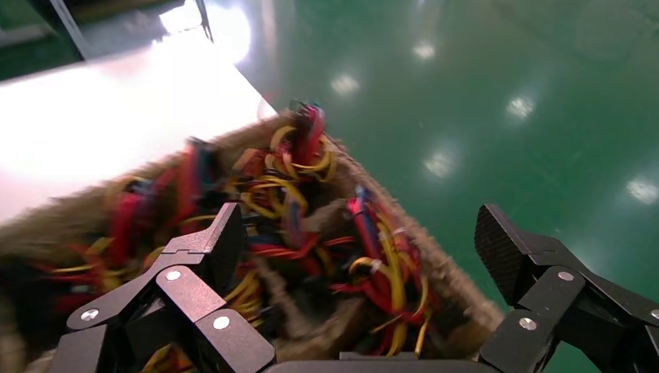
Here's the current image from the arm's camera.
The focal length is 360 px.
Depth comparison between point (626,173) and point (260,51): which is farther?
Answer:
point (260,51)
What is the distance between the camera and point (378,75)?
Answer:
1.78 m
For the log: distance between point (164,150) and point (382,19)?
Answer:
1.86 m
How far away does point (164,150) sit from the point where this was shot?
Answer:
0.62 m
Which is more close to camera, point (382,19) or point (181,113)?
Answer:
point (181,113)
